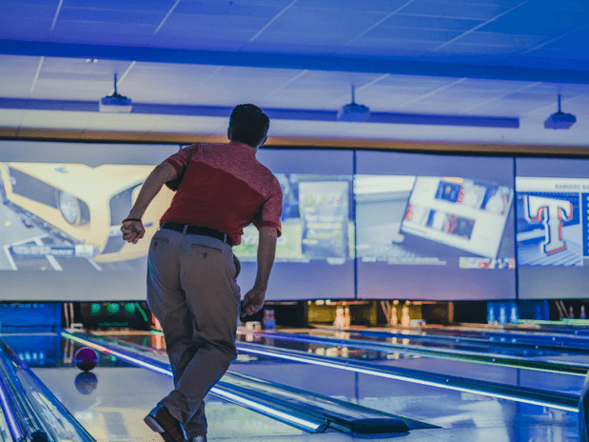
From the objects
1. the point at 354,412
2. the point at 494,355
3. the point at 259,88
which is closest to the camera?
the point at 354,412

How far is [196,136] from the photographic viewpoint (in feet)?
35.2

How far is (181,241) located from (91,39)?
459 centimetres

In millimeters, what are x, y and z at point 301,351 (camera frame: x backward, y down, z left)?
(-7288, 1163, -59)

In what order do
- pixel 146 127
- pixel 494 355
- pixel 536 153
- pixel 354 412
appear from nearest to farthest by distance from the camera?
pixel 354 412 < pixel 494 355 < pixel 146 127 < pixel 536 153

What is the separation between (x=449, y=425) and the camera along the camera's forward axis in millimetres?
3180

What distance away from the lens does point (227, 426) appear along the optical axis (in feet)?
10.4

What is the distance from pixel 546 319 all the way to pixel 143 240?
19.5ft

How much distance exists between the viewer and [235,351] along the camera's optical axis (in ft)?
8.15

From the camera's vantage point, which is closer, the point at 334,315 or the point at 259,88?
the point at 259,88

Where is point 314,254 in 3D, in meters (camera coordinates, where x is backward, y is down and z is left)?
(-10.81, 0.45, -0.26)

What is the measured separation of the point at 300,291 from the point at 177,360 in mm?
8432

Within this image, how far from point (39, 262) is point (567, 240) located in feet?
23.6

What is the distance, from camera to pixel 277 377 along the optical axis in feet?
16.6

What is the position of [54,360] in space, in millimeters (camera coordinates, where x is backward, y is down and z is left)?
(-6293, 1085, 1866)

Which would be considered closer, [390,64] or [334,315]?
[390,64]

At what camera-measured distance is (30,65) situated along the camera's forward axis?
23.5 feet

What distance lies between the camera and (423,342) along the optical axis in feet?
26.1

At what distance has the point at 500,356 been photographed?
6.23 metres

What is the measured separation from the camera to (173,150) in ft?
34.8

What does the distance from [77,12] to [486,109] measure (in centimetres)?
516

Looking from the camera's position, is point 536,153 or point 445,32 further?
point 536,153

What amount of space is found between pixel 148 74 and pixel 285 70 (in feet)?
4.19
